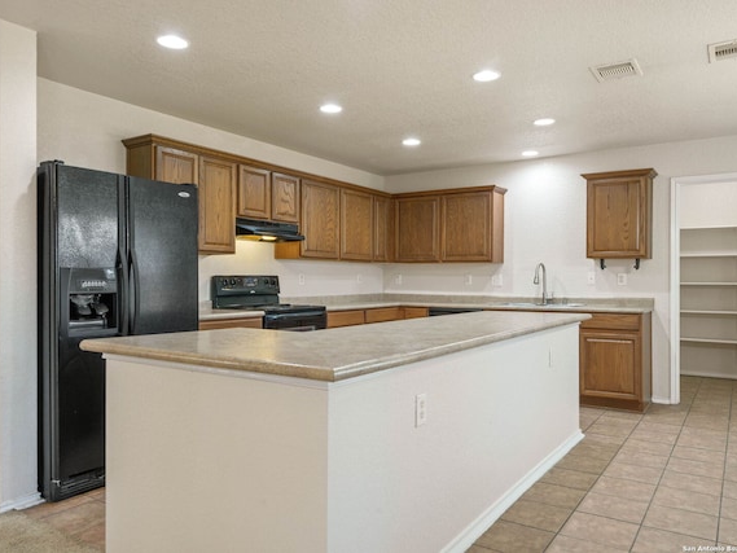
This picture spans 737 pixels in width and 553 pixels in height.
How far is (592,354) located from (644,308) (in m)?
0.64

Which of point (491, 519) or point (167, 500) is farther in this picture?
point (491, 519)

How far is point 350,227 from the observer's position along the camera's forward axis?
590 cm

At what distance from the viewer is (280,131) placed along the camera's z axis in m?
4.78

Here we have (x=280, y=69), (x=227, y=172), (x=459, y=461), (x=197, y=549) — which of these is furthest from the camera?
(x=227, y=172)

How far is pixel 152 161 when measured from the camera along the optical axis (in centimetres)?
387

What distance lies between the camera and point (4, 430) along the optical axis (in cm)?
285

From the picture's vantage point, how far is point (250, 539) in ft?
5.50

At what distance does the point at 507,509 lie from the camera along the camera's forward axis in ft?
8.81

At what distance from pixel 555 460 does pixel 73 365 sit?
2.74 m

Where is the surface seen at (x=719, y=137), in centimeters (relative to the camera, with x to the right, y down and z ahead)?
(305, -120, 488)

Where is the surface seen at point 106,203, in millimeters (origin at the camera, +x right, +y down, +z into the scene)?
(-1409, -391, 3091)

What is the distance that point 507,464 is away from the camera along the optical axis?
2.74m

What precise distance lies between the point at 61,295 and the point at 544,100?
3206 millimetres

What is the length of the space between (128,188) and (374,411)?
2200 millimetres

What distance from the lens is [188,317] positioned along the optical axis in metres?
3.49

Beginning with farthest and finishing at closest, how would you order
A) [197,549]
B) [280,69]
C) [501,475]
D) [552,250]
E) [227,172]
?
[552,250], [227,172], [280,69], [501,475], [197,549]

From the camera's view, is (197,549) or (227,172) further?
(227,172)

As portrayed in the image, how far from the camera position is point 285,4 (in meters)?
2.60

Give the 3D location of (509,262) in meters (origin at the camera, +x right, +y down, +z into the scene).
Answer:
(1.50, -0.15, 6.00)

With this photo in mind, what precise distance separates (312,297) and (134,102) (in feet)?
8.23

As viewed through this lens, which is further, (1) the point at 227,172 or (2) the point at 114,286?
(1) the point at 227,172

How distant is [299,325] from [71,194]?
2.09 metres
